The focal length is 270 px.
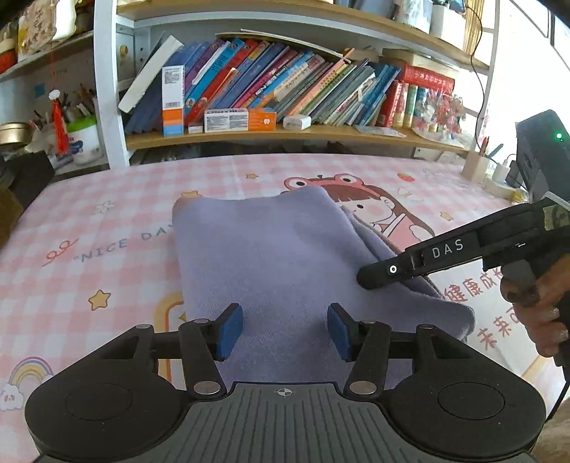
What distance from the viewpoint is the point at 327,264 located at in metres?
0.203

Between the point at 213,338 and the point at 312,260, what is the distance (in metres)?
0.121

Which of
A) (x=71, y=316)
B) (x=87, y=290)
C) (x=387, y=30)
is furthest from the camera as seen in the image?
(x=387, y=30)

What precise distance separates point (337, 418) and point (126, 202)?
15.73 inches

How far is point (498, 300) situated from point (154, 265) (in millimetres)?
396

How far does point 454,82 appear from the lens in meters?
0.572

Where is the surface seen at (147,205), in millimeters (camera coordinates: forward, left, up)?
(339, 196, 57)

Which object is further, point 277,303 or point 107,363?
point 277,303

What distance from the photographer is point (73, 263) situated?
0.239 meters

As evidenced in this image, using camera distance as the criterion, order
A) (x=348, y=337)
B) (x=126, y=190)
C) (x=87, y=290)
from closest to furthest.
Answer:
(x=348, y=337) < (x=87, y=290) < (x=126, y=190)

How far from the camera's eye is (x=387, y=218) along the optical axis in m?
0.357

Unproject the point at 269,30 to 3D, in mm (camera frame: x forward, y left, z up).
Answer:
(529, 44, 565)

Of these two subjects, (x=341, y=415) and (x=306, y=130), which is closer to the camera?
(x=341, y=415)

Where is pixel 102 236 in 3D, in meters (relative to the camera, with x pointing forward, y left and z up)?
(0.281, 0.234, 0.012)

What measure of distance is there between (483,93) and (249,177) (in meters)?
0.709

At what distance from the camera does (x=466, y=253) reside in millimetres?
135

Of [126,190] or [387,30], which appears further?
[387,30]

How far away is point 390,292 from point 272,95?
1.666ft

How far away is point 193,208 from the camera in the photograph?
0.249 meters

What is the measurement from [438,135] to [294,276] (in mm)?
708

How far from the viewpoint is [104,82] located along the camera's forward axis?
32.6cm

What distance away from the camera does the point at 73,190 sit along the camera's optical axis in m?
0.370

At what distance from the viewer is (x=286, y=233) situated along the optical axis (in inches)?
9.00
